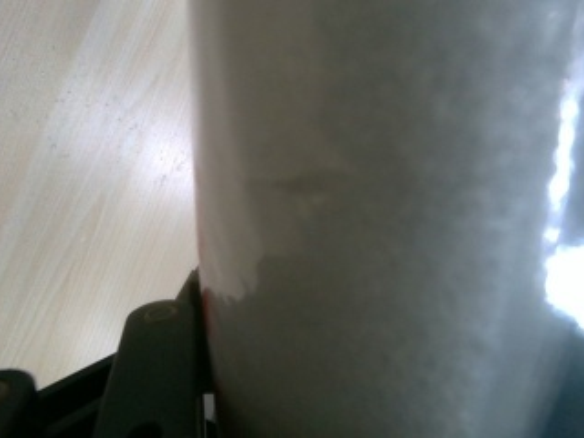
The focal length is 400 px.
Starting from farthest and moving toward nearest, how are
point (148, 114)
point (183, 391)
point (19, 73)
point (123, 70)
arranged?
1. point (148, 114)
2. point (123, 70)
3. point (19, 73)
4. point (183, 391)

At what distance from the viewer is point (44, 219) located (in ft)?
0.706

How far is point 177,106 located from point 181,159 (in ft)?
0.176

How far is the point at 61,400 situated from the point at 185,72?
0.931 ft

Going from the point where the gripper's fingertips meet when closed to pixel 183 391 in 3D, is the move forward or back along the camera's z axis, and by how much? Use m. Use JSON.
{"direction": "back", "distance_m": 0.057}

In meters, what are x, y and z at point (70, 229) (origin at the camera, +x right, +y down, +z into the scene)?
(-0.132, 0.006, 0.239)

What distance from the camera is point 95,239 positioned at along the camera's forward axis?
26.7cm

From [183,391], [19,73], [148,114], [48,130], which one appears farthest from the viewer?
[148,114]

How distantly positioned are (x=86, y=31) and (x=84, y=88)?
28mm

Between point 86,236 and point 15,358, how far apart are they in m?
0.079

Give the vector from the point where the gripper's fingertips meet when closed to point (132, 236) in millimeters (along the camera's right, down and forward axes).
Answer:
(-137, 7, 201)

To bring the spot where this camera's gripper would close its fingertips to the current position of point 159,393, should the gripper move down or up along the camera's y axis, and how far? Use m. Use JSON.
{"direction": "down", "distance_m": 0.017}

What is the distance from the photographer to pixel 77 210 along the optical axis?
0.784ft

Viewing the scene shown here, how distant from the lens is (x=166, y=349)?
0.209 feet

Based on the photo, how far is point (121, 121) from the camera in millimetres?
250

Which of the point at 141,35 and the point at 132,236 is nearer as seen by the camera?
the point at 141,35

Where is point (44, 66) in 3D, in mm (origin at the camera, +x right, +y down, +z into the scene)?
(-112, -69, 182)

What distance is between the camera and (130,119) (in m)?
0.259

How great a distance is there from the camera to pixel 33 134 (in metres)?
0.189

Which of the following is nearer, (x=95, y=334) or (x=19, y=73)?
(x=19, y=73)

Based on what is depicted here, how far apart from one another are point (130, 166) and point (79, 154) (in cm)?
5.5

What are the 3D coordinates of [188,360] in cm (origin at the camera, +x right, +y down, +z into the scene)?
(-1.6, 2.2, 6.2)

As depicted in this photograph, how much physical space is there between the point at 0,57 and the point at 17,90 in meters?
0.015

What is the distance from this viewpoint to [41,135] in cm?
19.3

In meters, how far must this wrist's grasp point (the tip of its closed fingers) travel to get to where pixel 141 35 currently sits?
0.201

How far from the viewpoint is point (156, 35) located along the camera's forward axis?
254mm

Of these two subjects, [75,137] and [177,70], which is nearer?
[75,137]
